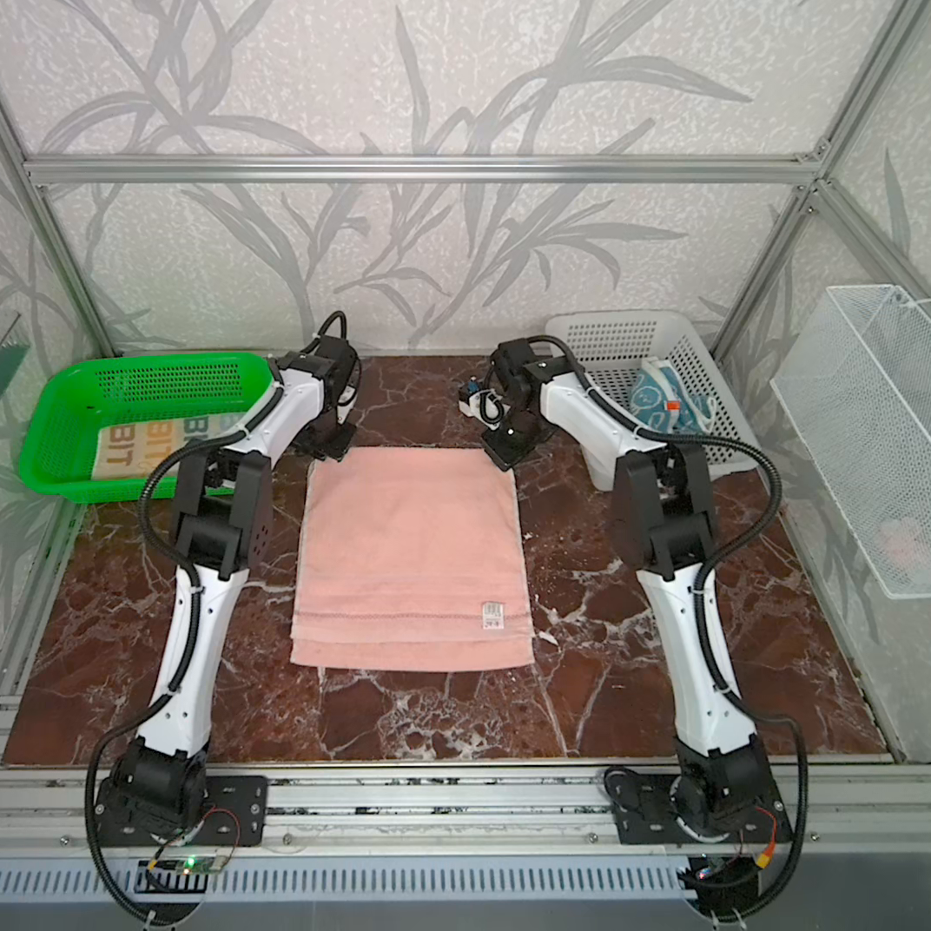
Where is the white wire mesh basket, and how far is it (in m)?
(926, 512), 0.785 m
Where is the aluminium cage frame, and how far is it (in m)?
(44, 174), 0.955 m
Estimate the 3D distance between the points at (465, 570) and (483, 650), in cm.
11.8
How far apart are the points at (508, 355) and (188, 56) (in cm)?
60.0
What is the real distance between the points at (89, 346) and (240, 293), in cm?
30.8
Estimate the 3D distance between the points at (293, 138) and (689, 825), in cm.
102.2
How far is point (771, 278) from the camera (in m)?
1.111
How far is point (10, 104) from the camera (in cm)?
89.8
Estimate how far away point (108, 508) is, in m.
1.030
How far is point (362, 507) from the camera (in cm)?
102.1
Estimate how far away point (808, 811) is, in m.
0.733
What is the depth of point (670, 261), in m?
1.134
